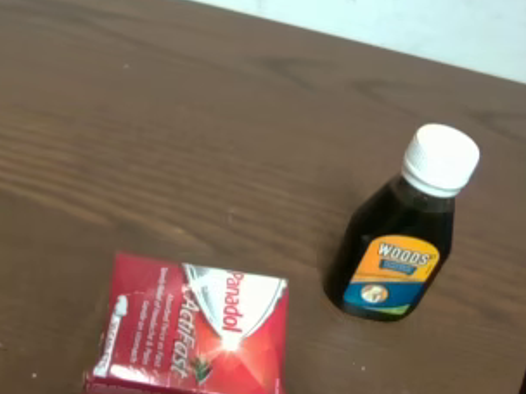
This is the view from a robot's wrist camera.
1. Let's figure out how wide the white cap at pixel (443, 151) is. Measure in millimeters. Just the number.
29
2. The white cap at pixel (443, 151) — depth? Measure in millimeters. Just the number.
251
